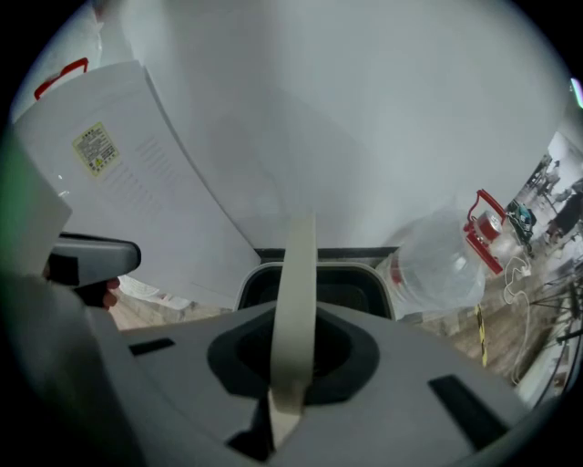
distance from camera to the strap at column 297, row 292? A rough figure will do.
3 in or so.
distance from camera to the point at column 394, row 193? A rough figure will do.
12 in or so.
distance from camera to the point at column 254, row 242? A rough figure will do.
24 in or so.
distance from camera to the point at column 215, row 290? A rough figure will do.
15 in or so.
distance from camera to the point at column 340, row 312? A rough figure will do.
3 in or so.
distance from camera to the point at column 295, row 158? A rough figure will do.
11 in or so.
